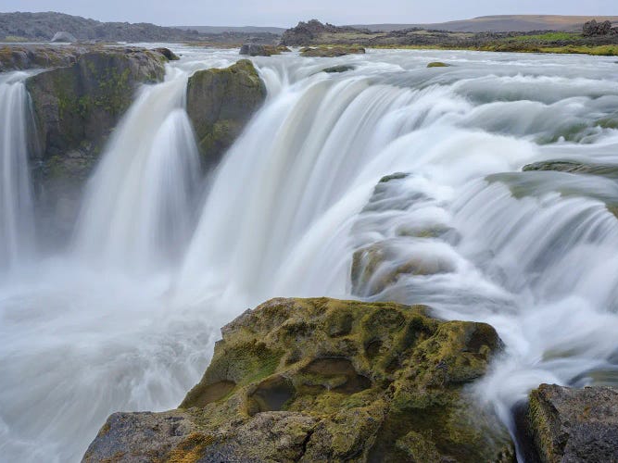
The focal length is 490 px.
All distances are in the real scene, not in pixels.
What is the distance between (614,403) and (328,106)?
34.6ft

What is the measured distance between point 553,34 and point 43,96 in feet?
141

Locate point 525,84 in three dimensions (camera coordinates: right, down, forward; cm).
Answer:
(560, -379, 1255)

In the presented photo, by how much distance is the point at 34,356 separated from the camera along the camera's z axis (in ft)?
28.2

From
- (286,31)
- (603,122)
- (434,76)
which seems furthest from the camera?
(286,31)

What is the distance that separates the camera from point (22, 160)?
14573 millimetres

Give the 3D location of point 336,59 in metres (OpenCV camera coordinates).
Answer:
(1.36, -8.36, 23.92)

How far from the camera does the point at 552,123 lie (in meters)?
9.34

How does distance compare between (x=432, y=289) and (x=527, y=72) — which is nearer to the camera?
(x=432, y=289)

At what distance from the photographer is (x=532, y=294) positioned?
509 centimetres

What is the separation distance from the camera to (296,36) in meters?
56.3

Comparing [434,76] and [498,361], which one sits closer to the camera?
[498,361]

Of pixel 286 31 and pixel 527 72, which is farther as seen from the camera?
pixel 286 31

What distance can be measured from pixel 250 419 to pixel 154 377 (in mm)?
4728

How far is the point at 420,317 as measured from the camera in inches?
164

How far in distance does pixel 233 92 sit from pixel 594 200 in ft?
34.5

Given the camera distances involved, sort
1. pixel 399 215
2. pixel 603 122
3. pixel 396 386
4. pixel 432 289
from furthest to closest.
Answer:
pixel 603 122, pixel 399 215, pixel 432 289, pixel 396 386

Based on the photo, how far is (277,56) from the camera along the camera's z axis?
27.8 m

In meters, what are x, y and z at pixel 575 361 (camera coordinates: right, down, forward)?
(2.23, 1.09, 4.04)

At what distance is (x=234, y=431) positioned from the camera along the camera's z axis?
10.4 feet

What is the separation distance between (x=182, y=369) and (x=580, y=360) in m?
5.60

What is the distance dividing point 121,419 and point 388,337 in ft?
6.96

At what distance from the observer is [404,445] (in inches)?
121
